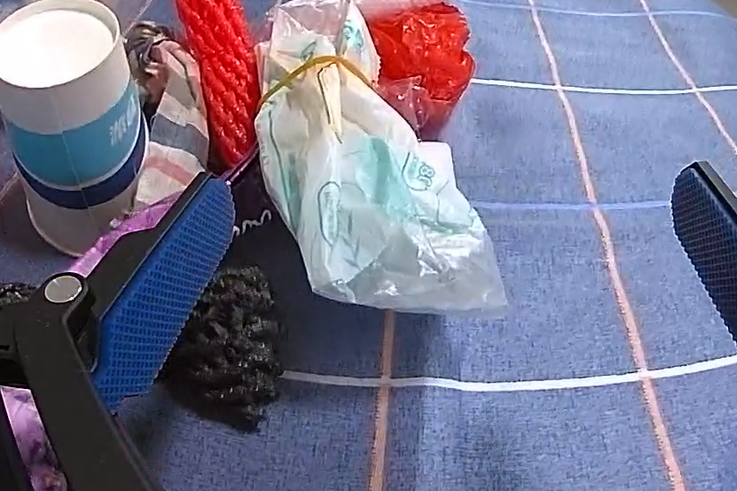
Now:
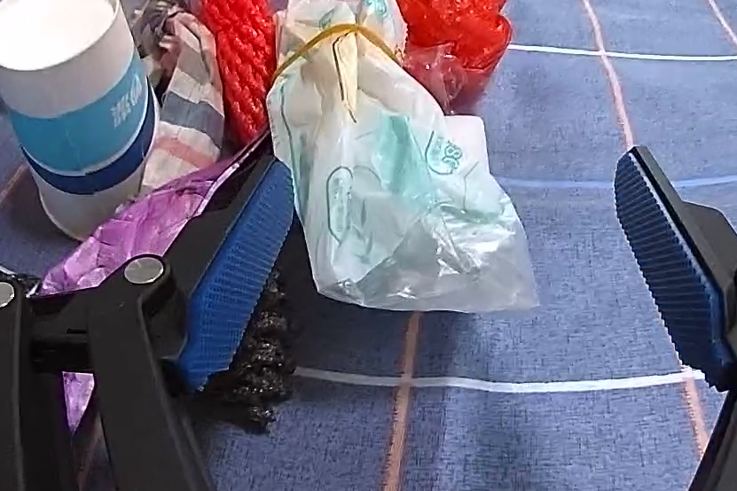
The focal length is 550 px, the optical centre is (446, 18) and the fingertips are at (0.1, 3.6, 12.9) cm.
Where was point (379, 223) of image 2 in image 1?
[365, 231]
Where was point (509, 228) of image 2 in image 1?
[478, 237]
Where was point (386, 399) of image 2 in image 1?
[367, 398]
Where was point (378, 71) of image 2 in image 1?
[358, 99]
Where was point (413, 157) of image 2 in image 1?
[394, 173]
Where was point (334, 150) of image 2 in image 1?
[323, 167]
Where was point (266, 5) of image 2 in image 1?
[247, 37]
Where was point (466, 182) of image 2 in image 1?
[438, 197]
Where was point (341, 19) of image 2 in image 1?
[322, 51]
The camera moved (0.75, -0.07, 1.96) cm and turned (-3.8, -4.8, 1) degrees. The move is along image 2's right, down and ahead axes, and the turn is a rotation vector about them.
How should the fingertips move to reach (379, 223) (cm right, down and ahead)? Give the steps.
Match in image 1: (365, 231)
Lens distortion: small
Without the rotation = (365, 231) rotated by (3.8, 4.8, -1) degrees = (416, 189)
Parallax in x = 416 - 379 = 37 px
Pixels from centre = 416 - 446 = -30 px
Depth = (focal length · move right - pixels from centre · move ahead) / parallax = (550 · 0.75 - (-30) · 1.96) / 37 = (412.5 - (-58.8)) / 37 = 471.3 / 37 = 12.7 cm
Right of the camera ≈ -1.6 cm
Down from the camera ≈ 5.0 cm
From the fingertips = (right, down, depth) - fingertips = (-1.6, 5.0, 12.7) - (0.1, 3.6, 12.9) = (-1.7, 1.4, -0.2) cm
Between the fingers? maybe
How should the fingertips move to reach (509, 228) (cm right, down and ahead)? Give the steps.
Match in image 1: (478, 237)
Lens distortion: too large to triangulate
Depth by eye ≈ 13.5 cm
Right of the camera ≈ 1.7 cm
Down from the camera ≈ 5.5 cm
From the fingertips = (right, down, depth) - fingertips = (1.7, 5.5, 13.5) - (0.1, 3.6, 12.9) = (1.6, 1.9, 0.6) cm
Between the fingers? no
